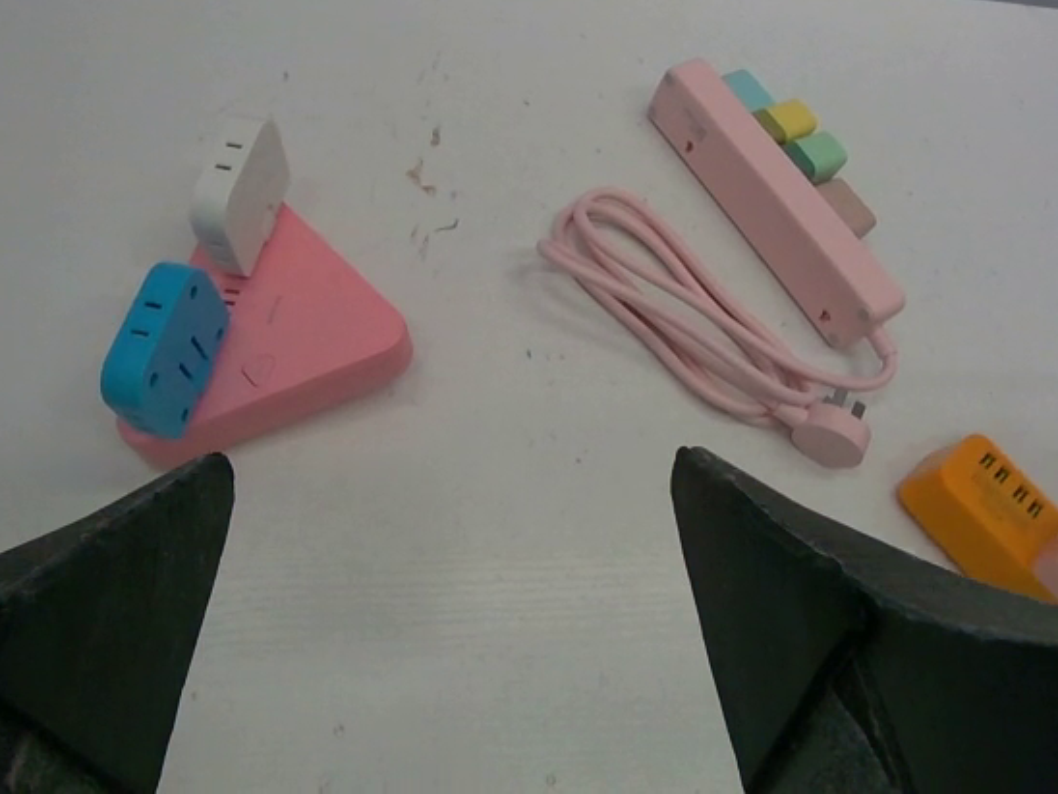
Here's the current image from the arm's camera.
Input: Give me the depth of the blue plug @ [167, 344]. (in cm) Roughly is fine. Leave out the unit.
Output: 29
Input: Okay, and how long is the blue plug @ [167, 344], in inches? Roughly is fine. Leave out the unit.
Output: 3
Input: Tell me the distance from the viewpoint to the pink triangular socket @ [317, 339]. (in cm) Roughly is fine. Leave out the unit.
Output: 35
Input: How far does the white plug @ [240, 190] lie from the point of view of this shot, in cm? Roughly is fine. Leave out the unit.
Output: 32
